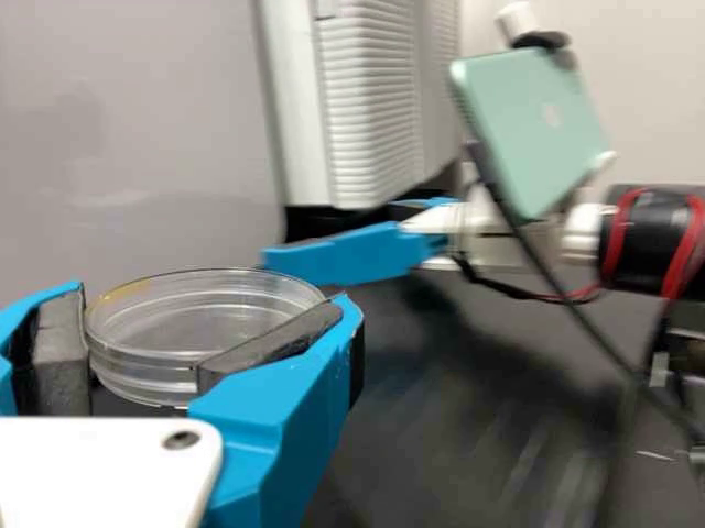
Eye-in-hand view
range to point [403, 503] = 0.218 meters
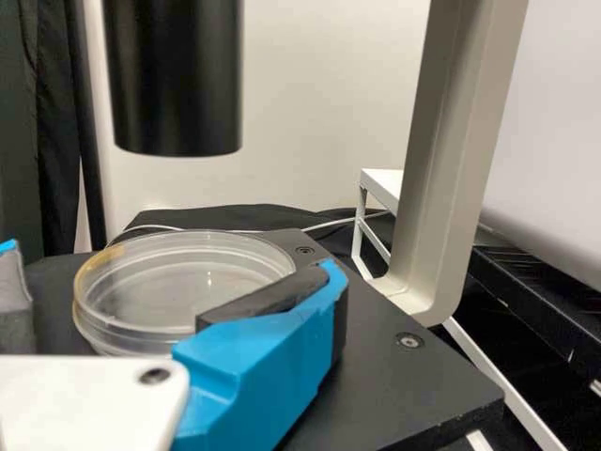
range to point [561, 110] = 0.271 meters
